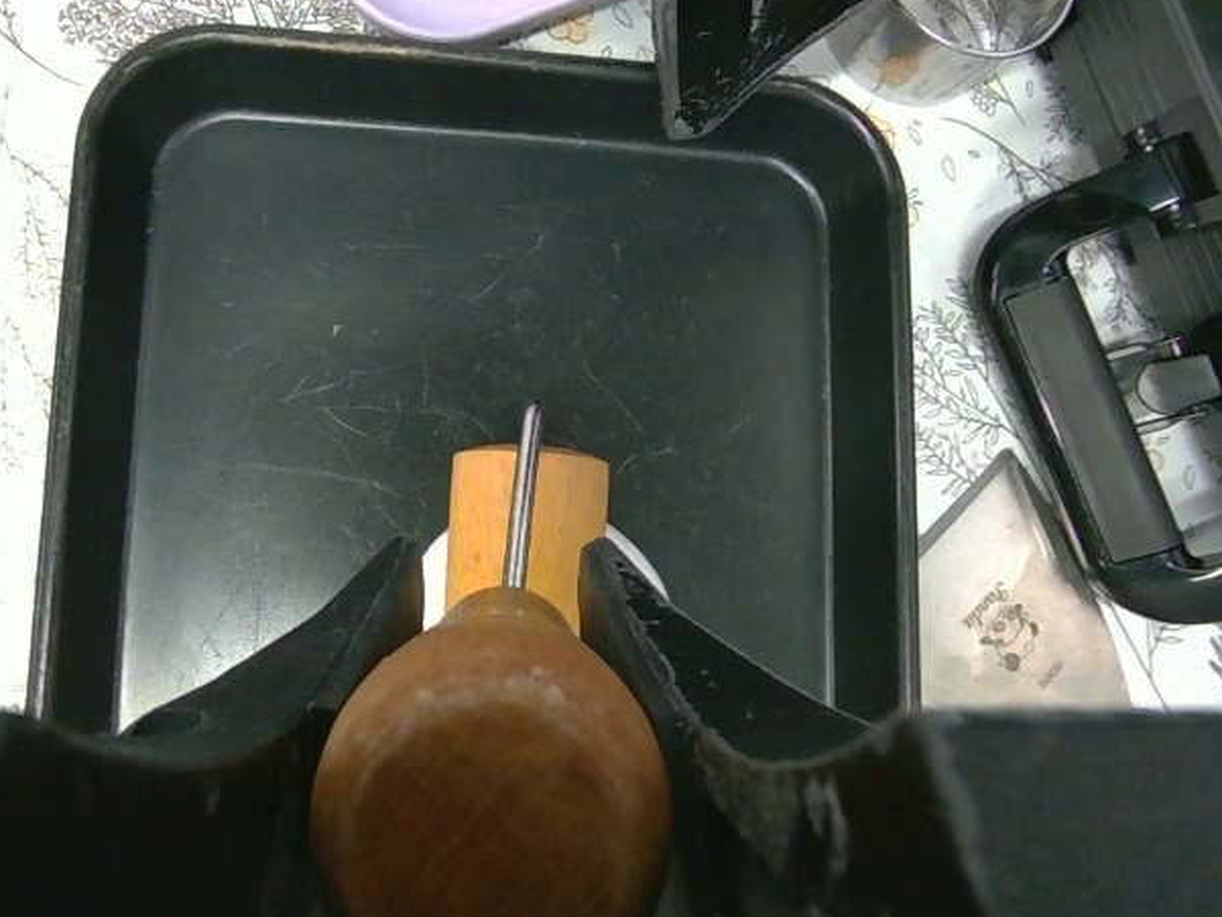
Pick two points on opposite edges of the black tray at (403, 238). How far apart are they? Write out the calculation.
Real size ≈ 24.0 cm
Edge pixels: (55, 380), (907, 380)
Size in the image = 907 − 55 = 852 px
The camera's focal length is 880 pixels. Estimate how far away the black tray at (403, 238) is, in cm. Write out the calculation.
Depth = focal length × real size ÷ size in the image = 880 × 24.0 ÷ 852 = 24.8 cm
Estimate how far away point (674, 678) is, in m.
0.086
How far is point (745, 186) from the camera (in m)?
0.285
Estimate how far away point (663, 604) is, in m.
0.112
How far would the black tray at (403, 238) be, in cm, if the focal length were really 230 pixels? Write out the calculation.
Depth = focal length × real size ÷ size in the image = 230 × 24.0 ÷ 852 = 6.5 cm
